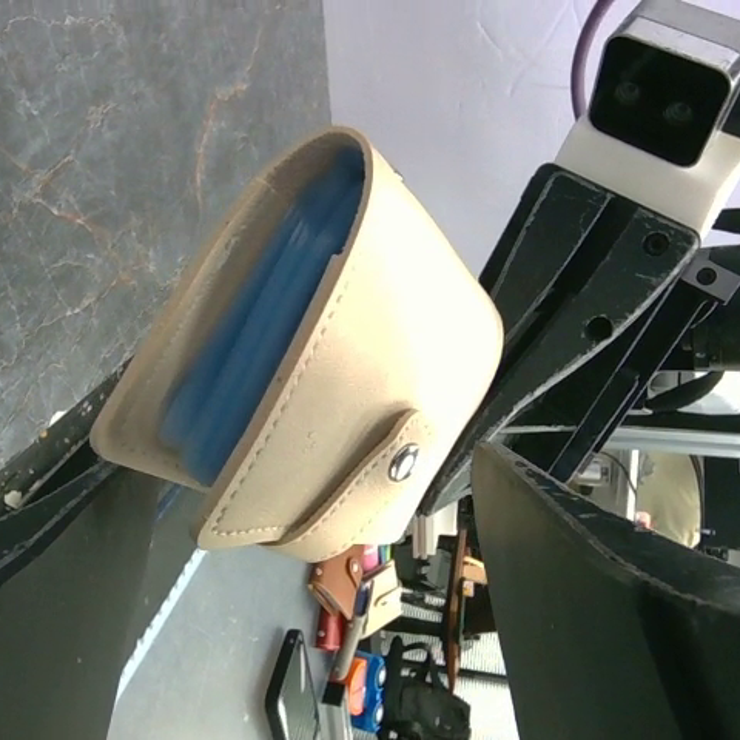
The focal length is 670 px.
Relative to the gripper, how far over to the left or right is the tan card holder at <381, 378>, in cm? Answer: 1.4 right
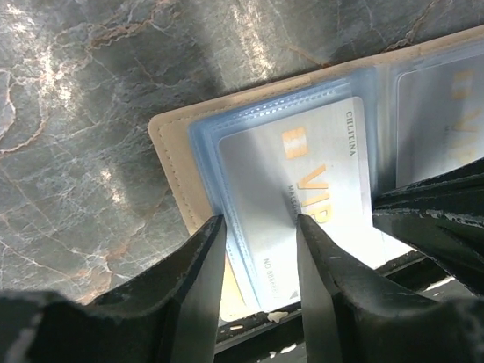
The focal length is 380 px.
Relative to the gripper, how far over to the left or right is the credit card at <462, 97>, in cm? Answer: 8.0 right
